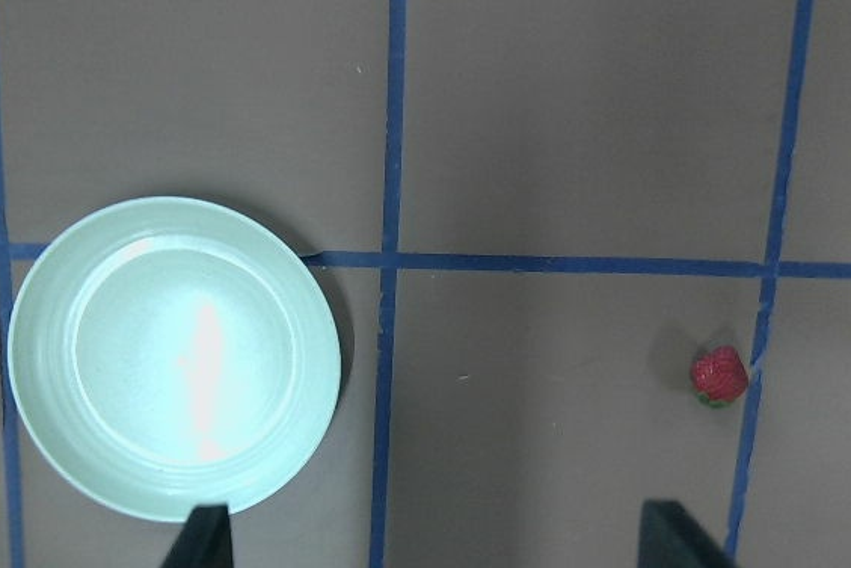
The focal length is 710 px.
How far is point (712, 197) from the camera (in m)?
0.436
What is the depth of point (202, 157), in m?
0.428
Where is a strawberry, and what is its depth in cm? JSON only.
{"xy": [718, 373], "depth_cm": 43.0}
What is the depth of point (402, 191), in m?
0.433
